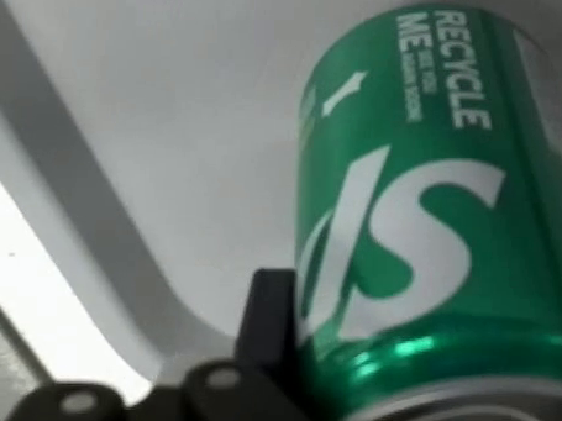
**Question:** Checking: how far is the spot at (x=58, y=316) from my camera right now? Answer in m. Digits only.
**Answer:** 0.286

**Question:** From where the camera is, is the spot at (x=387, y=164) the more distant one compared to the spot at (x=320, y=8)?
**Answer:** no

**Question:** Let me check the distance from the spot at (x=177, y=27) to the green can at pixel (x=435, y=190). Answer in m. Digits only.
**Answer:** 0.096

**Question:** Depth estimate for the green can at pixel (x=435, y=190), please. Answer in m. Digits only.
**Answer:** 0.147

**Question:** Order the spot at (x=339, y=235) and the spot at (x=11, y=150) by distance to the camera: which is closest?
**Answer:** spot at (x=339, y=235)

